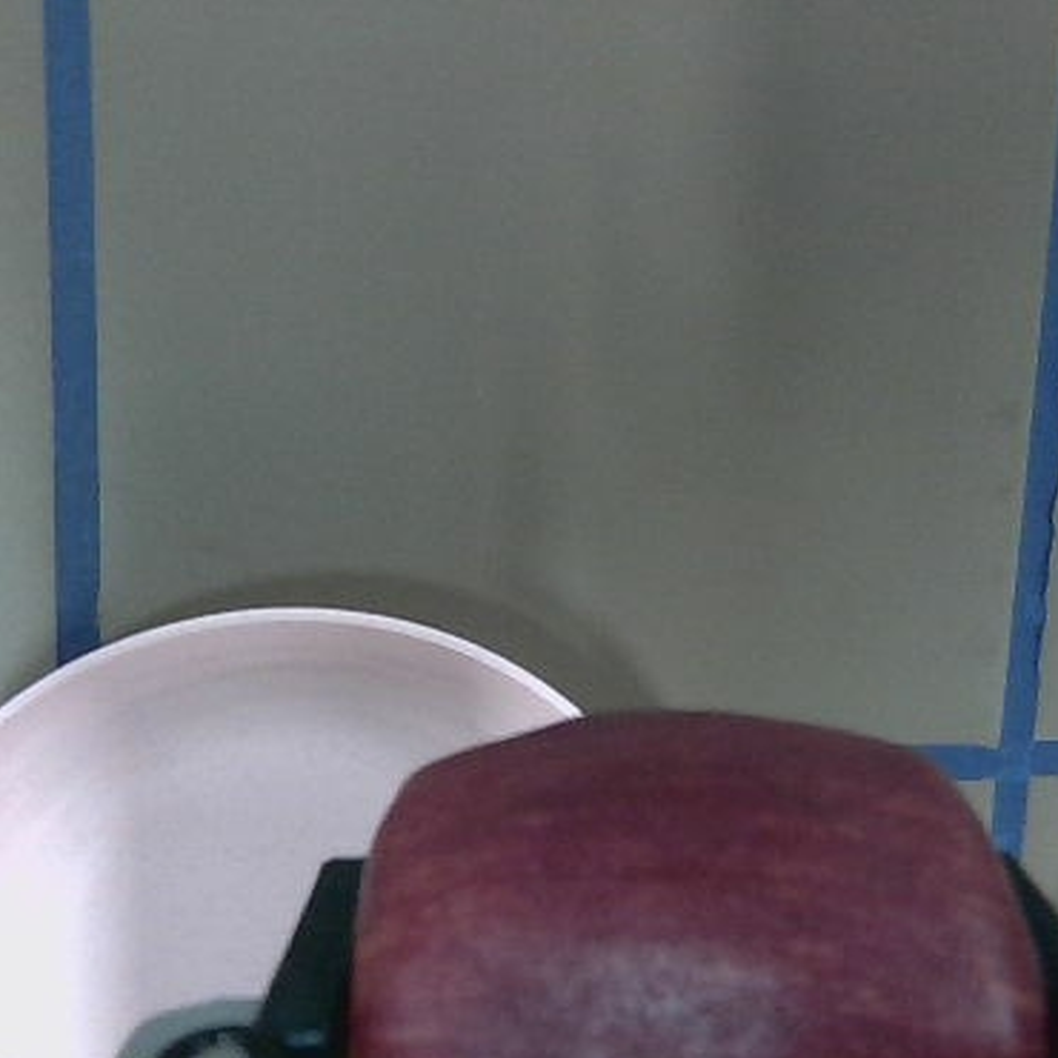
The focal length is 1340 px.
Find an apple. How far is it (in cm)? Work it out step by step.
Position in the image: (701, 1016)
Edge pixels: (353, 1006), (1042, 1006)
Span in pixels = 1042 - 353 = 689 px
True span ≈ 6.2 cm
Depth = focal length * true span / span in pixels = 1340 * 6.2 / 689 = 12.1 cm
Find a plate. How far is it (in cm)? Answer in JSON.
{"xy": [98, 870], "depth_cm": 31.7}
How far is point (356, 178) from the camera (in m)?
0.31
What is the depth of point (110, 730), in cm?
30.3
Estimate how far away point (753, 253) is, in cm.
32.8
